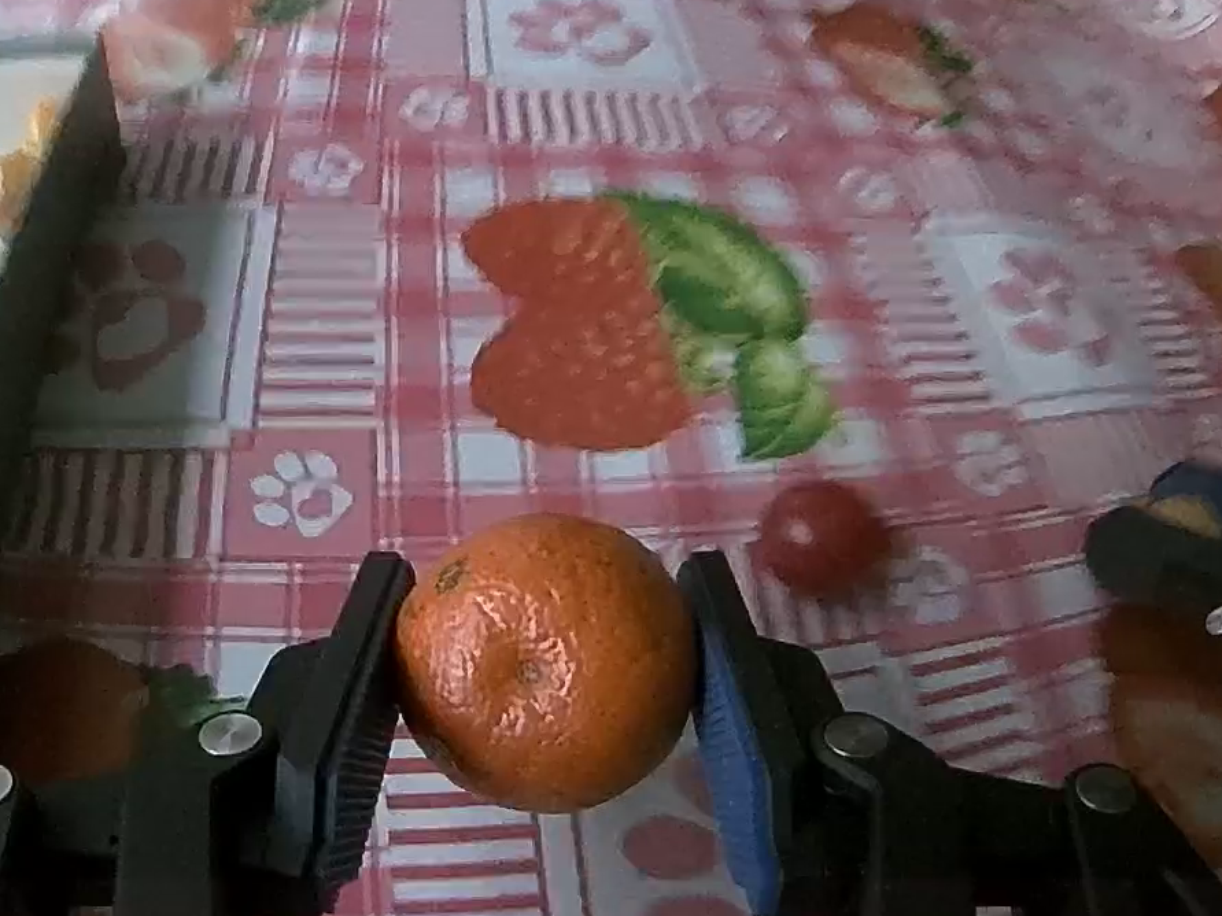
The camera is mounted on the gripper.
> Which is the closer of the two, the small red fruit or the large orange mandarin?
the large orange mandarin
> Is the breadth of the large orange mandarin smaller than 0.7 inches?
no
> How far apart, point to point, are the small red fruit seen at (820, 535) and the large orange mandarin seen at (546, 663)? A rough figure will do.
3 inches
